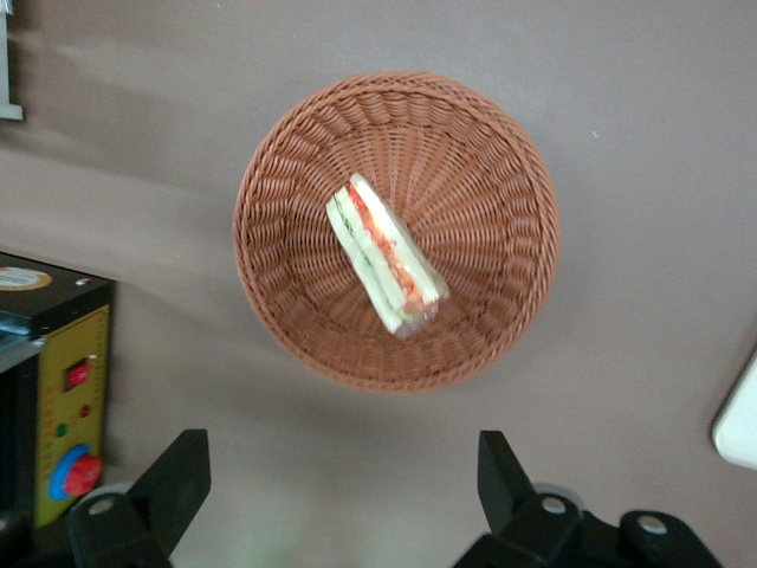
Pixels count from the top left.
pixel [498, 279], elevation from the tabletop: 0.016 m
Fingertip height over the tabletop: 0.322 m
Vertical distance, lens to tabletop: 0.462 m
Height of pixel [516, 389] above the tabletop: 0.000 m
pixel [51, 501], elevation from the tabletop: 0.096 m
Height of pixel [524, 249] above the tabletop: 0.032 m
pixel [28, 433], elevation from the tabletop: 0.122 m
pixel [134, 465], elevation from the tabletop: 0.000 m
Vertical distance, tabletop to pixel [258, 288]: 0.047 m
